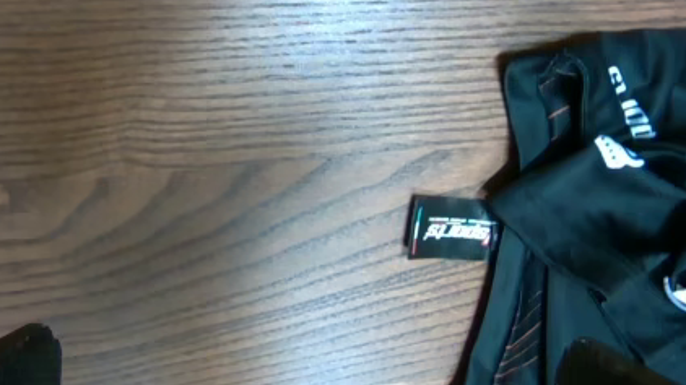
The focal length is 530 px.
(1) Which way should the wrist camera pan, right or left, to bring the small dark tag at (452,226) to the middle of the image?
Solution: Right.
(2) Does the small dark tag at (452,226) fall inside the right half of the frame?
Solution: Yes.
